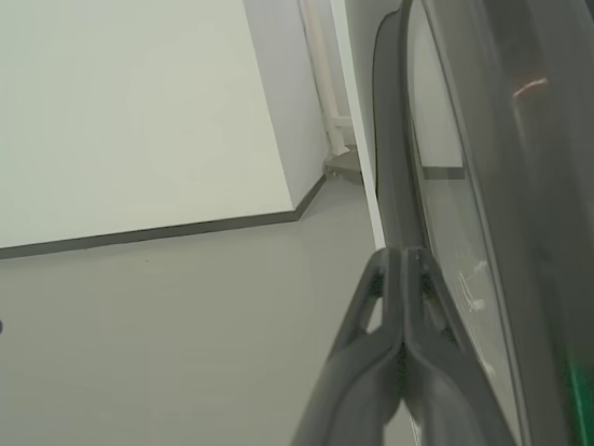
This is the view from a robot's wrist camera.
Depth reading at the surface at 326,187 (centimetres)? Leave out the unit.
213

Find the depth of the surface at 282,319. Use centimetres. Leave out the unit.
122

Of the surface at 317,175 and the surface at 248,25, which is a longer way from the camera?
surface at 317,175

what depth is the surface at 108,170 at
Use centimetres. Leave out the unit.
195

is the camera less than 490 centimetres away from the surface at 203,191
Yes

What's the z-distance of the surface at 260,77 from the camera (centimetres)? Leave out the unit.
180

